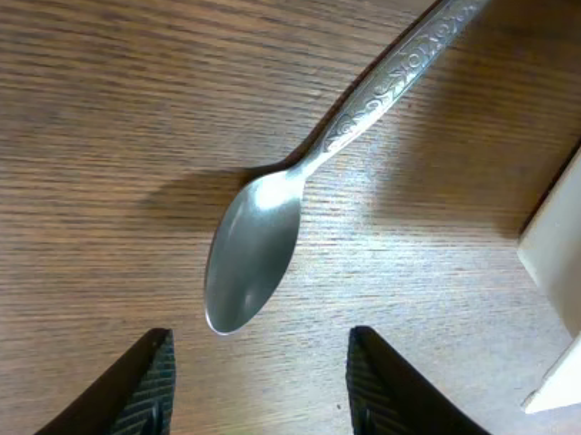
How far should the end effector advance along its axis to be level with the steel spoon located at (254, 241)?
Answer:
0.039 m.
